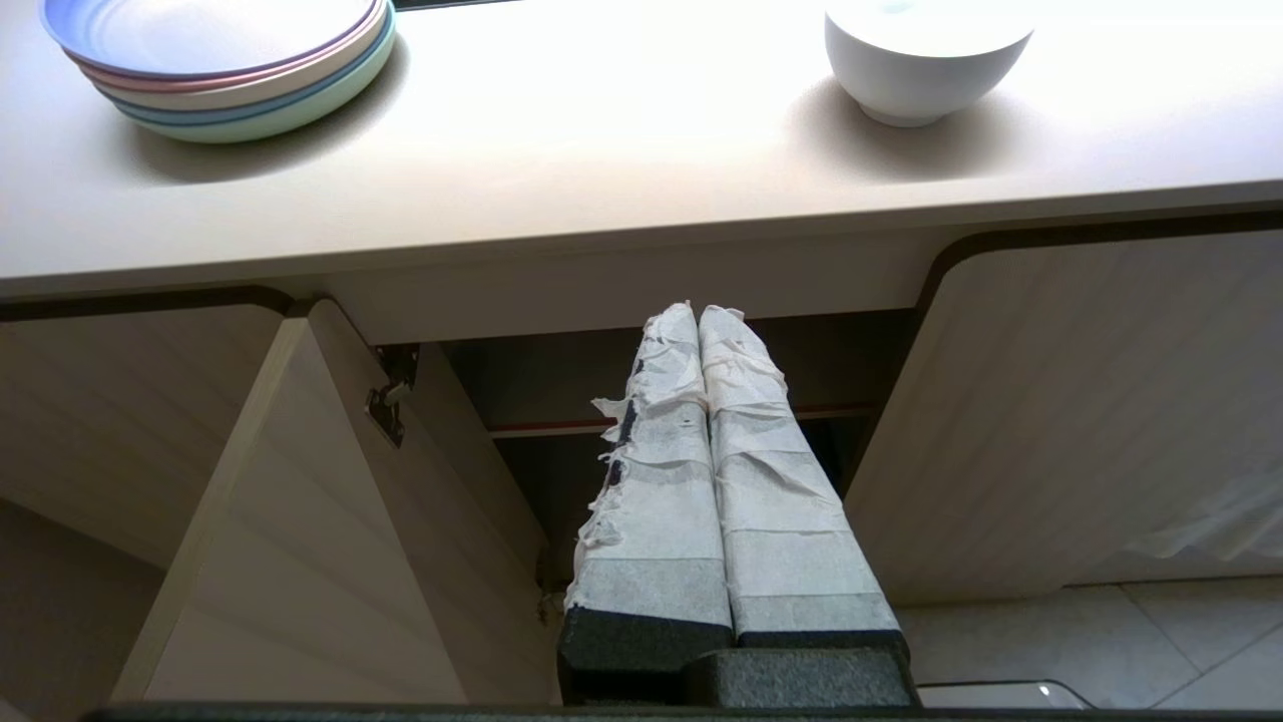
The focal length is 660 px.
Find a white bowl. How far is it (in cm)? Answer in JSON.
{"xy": [906, 63], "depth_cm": 33.7}
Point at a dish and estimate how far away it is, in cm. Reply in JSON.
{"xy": [153, 38], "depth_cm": 44.8}
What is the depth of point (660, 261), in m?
0.391
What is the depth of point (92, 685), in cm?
81.9
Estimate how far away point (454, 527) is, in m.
0.638
